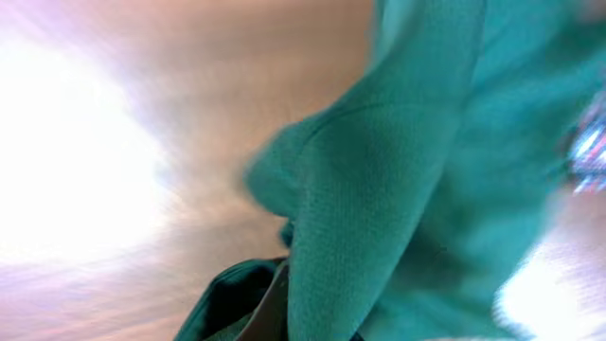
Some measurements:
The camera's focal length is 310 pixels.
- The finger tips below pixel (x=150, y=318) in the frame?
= no
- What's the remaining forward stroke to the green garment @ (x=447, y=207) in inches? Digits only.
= 8.9
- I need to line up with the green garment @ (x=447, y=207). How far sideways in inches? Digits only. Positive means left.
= -6.5
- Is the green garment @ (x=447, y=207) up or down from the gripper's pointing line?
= down
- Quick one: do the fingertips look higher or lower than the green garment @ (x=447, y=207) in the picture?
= lower
